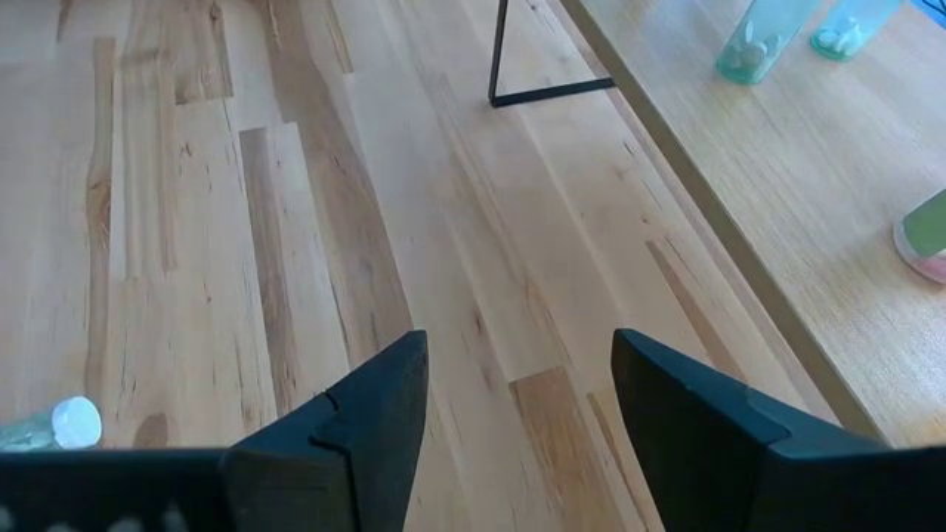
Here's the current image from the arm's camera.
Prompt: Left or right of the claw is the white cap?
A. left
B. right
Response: A.

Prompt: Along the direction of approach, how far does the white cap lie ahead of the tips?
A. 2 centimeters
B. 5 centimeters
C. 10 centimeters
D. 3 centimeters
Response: C.

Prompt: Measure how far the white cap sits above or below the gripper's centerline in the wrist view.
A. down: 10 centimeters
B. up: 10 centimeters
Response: A.

